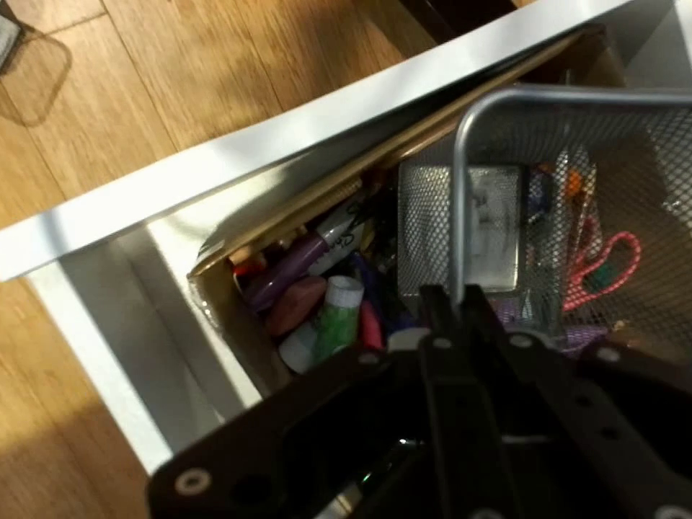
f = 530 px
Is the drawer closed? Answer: No, the drawer is open.
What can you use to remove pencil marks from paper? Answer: An eraser
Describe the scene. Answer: An open white drawer holds a box packed with colourful odds and ends, with a metal mesh container over part of it. Black gripper parts cover the bottom of the view. Sunlight falls on the wooden floor beside the drawer.
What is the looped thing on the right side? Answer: A red cord
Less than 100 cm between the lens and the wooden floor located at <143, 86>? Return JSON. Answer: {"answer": true}
